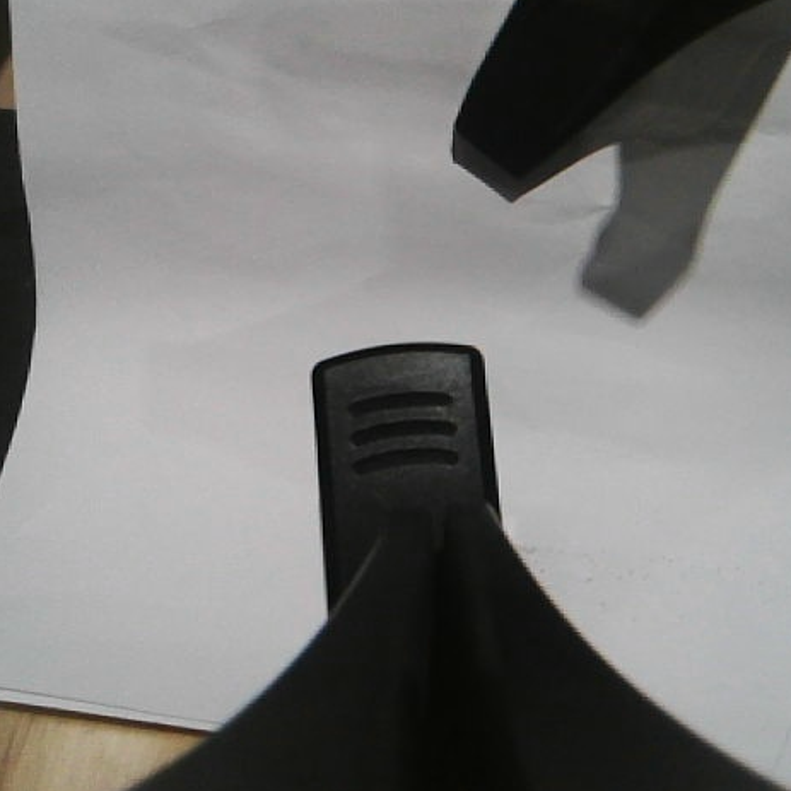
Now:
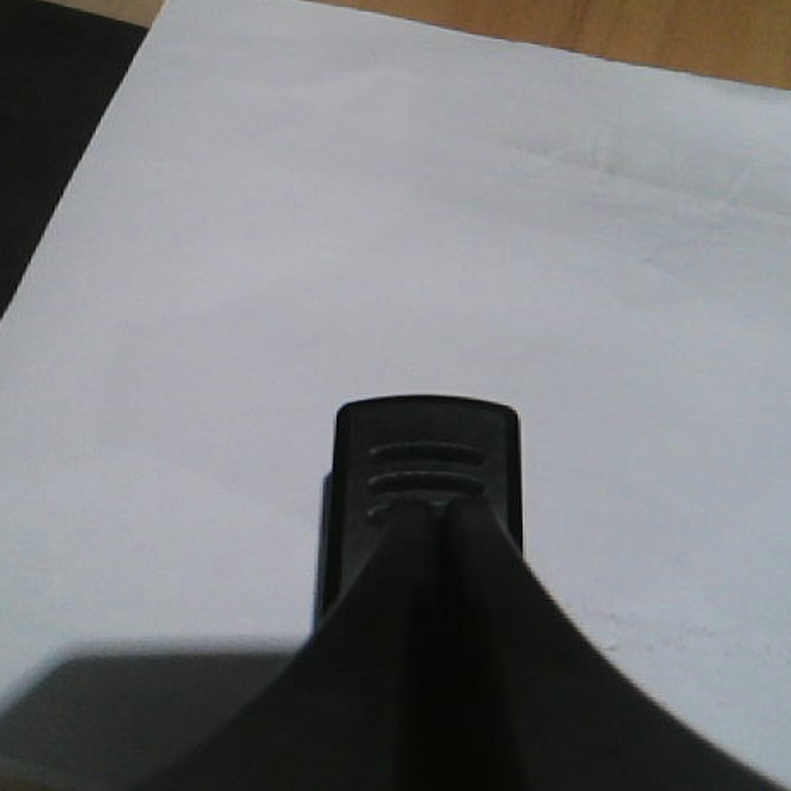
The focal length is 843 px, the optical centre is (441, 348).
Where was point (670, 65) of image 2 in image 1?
hidden
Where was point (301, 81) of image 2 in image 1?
[284, 154]
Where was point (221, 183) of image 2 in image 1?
[225, 244]
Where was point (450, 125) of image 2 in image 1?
[412, 174]
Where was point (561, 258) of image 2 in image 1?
[516, 268]
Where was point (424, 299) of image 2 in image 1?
[404, 315]
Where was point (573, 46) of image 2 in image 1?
hidden
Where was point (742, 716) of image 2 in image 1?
[703, 617]
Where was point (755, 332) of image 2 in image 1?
[686, 307]
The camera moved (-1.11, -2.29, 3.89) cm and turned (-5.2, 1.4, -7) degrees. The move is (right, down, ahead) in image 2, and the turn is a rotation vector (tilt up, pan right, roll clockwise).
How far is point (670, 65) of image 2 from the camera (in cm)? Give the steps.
Match in image 1: hidden, so can't triangulate
Estimated depth ≈ 26.9 cm
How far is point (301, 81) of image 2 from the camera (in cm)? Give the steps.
Match in image 1: (284, 154)
Lens distortion: small
With the camera's turn undone = (284, 154) rotated by (5.2, -1.4, 7) degrees = (289, 51)
Parallax in y = 51 - 81 = -30 px
Pixels from centre = 51 - 348 = -297 px
Depth = (focal length * move down - pixels from centre * move ahead) / parallax = (843 * (-2.29) - (-297) * 3.89) / (-30) = (-1930.47 - (-1155.33)) / (-30) = -775.14 / (-30) = 25.8 cm
